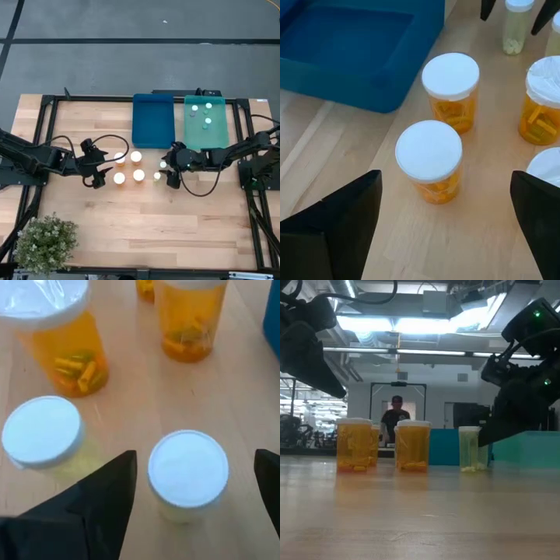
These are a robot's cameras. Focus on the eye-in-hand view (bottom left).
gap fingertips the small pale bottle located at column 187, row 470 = 0.029 metres
